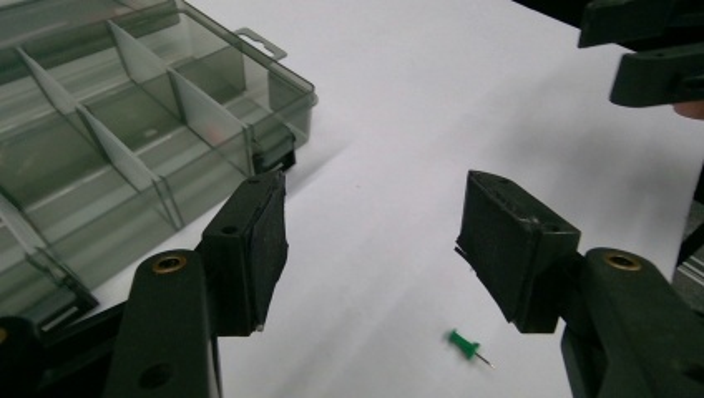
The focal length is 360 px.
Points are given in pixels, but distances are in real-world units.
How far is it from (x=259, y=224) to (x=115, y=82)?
0.23 metres

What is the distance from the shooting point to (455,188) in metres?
0.23

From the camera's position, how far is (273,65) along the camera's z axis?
0.702 feet

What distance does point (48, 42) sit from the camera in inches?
7.89

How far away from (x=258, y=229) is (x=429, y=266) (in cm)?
13.5

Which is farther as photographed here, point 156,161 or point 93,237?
point 156,161

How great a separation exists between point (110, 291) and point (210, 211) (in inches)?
2.29

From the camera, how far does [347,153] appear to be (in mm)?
234

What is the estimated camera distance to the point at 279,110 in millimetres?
187

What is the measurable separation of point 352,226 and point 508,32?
11.55 inches

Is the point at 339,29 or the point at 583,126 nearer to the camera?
the point at 583,126

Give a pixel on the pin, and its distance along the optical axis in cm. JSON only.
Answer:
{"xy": [464, 344], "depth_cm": 16.4}

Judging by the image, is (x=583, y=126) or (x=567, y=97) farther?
(x=567, y=97)

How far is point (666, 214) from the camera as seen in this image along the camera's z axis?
0.788 feet

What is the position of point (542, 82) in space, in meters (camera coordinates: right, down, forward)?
(0.168, -0.104, 0.316)

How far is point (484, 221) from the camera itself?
9.4 cm

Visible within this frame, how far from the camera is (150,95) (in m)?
0.20

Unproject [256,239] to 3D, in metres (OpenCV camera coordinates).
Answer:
(-0.020, 0.008, 0.075)
